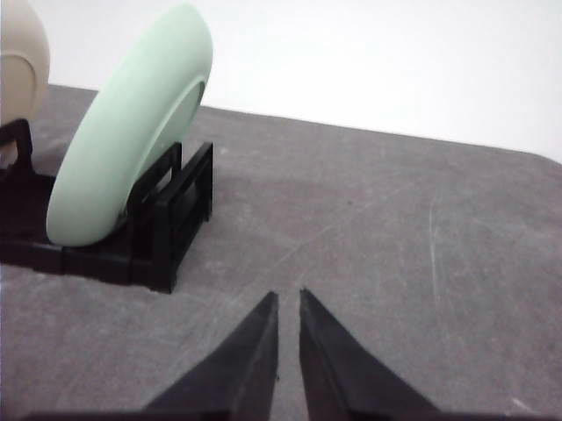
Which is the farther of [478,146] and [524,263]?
[478,146]

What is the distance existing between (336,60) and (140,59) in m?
0.50

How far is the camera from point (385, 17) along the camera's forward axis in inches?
24.67

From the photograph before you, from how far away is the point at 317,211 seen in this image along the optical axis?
43.7 cm

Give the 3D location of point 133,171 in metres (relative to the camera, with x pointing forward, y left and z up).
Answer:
(0.247, 0.096, 0.024)

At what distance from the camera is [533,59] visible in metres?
0.63

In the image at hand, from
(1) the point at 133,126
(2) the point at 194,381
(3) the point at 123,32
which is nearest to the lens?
(2) the point at 194,381

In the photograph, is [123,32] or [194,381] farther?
[123,32]

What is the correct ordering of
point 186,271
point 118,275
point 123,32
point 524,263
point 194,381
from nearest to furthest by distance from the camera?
point 194,381
point 118,275
point 186,271
point 524,263
point 123,32

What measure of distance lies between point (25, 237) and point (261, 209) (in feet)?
0.70

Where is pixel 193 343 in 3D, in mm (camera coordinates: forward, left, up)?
(265, 63, -89)

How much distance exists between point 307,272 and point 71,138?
1.266 ft

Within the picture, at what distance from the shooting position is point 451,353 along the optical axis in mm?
284

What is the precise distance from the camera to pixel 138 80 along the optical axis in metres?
0.22

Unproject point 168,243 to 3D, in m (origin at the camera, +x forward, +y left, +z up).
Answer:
(0.283, 0.086, -0.024)

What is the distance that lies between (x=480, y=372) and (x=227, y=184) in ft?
1.03

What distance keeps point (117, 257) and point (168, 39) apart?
160mm

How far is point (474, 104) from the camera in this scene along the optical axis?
674 millimetres

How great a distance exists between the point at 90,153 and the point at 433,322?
26.7cm

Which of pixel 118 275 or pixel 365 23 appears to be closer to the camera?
pixel 118 275

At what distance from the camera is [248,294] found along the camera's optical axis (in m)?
0.31

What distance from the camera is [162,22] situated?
0.766ft

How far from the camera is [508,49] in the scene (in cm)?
63.0
